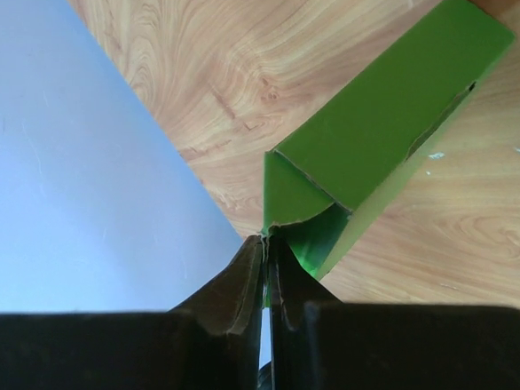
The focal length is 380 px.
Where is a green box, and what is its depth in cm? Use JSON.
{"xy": [341, 166], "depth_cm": 9.3}
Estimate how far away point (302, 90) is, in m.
0.221
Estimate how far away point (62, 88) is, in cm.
61.1
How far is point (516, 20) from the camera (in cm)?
10.9
